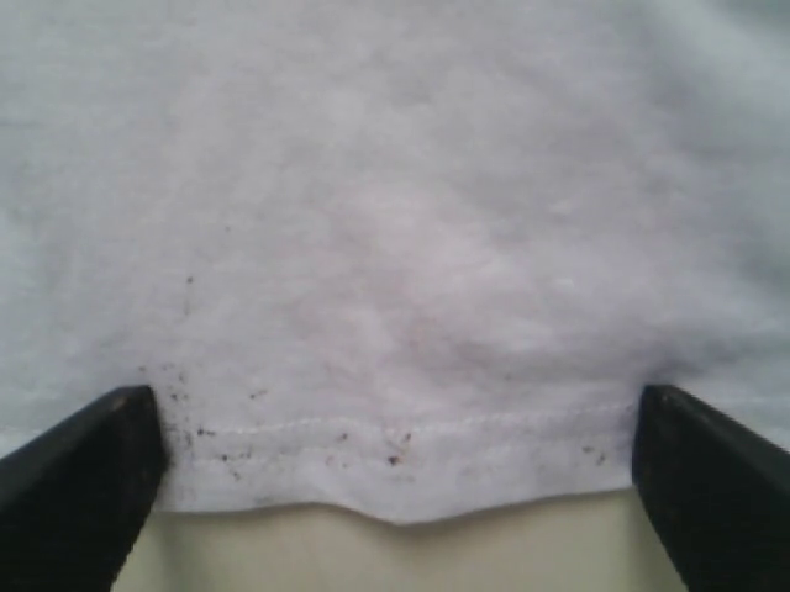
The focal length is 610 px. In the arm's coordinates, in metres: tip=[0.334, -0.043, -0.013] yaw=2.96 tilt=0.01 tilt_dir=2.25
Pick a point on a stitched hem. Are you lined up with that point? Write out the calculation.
Stitched hem: pixel (395, 432)
Where the gripper would land: (400, 421)
Gap right in the picture ~ -0.002 m
Gap up in the picture ~ -0.002 m
Picture right, in the arm's axes = (cos(yaw), sin(yaw)) = (cos(2.96), sin(2.96)) = (-0.984, 0.181)
Picture up, in the arm's axes = (-sin(yaw), cos(yaw)) = (-0.181, -0.984)
Move = gap right * picture right + gap up * picture up = -0.002 * (-0.984, 0.181) + (-0.002) * (-0.181, -0.984) = (0.002, 0.002) m
Goal = tip + move = (0.334, -0.043) + (0.002, 0.002) = (0.336, -0.041) m
Distance to move = sqrt(0.002**2 + 0.002**2) = 0.003 m
Lined up (within 0.02 m)? 0.003 < 0.02, so yes
